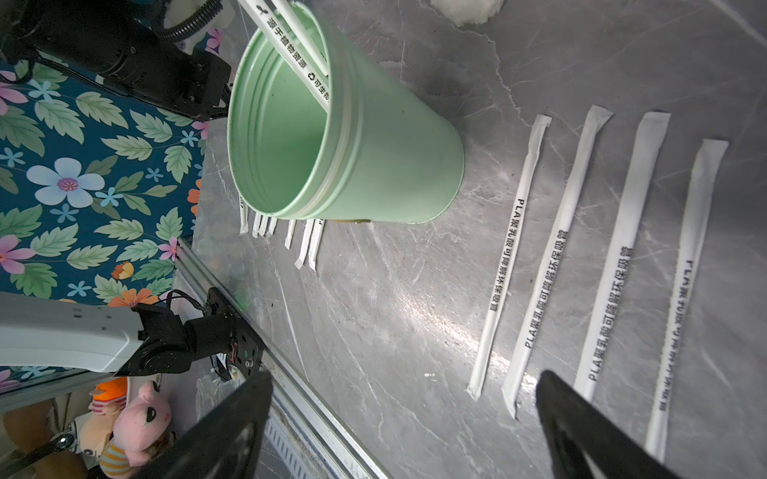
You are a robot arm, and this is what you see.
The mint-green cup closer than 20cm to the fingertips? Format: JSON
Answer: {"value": true}
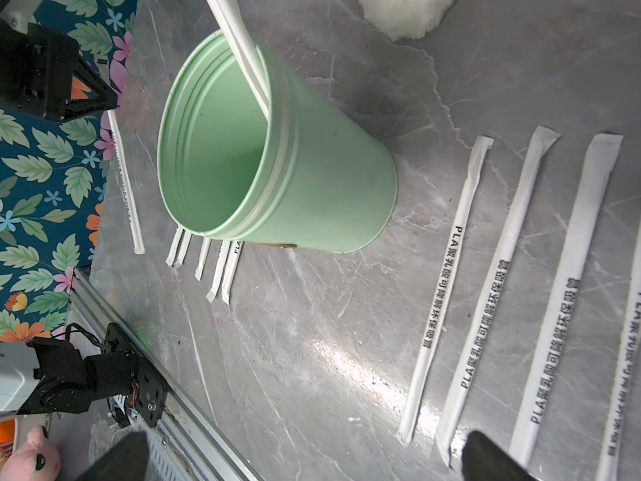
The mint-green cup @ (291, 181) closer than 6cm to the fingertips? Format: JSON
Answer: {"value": false}
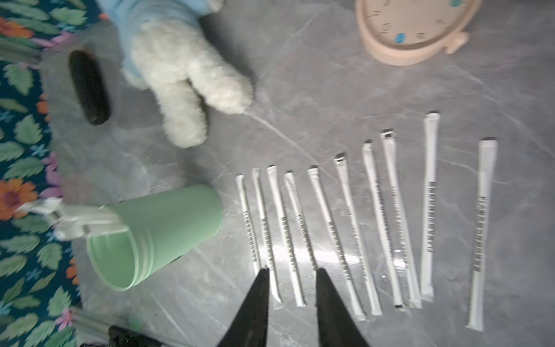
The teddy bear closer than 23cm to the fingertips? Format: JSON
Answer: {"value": false}
